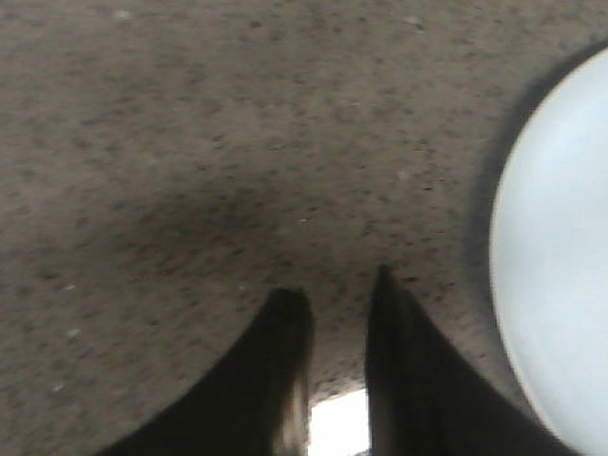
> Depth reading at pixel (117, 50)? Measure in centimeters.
The depth is 23.9 cm.
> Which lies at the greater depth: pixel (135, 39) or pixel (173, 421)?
It's pixel (135, 39).
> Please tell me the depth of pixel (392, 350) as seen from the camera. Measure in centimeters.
Estimated at 10.4 cm.
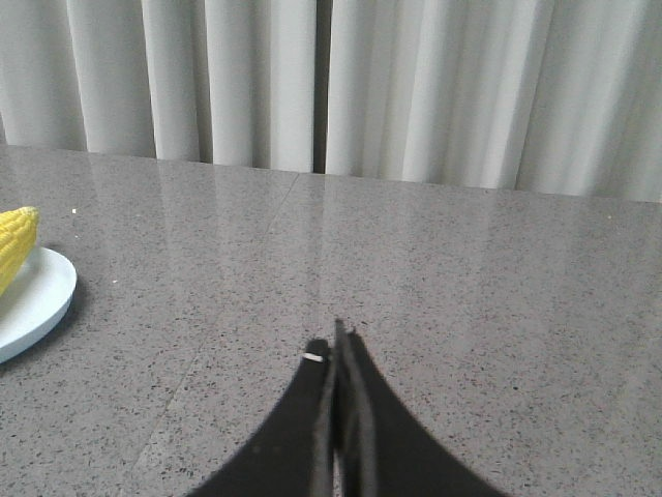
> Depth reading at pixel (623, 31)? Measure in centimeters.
The depth is 63.4 cm.
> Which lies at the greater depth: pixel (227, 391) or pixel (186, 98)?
It's pixel (186, 98).
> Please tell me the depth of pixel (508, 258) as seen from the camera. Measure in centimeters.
Estimated at 54.4 cm.
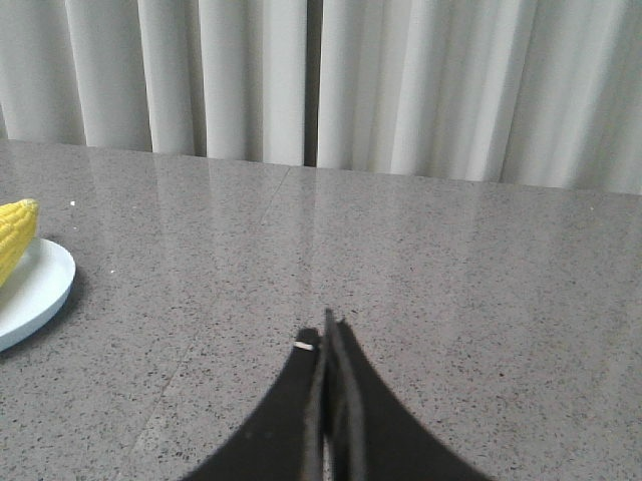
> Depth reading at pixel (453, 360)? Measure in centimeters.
The depth is 37.9 cm.
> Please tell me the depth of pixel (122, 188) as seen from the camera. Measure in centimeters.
Estimated at 64.6 cm.
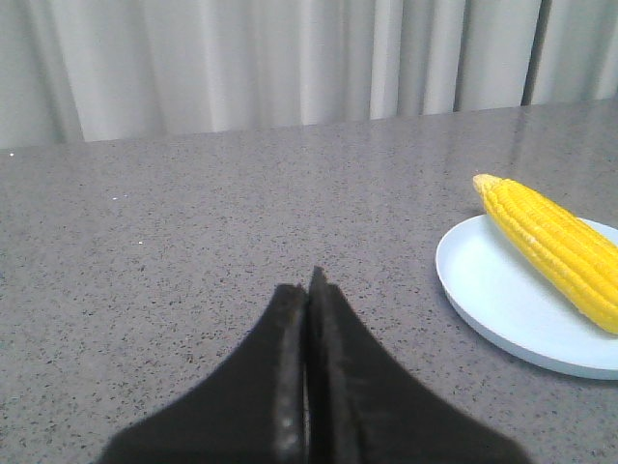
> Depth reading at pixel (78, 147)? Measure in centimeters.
The depth is 65.5 cm.
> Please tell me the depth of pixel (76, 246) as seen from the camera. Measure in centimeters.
Estimated at 44.4 cm.
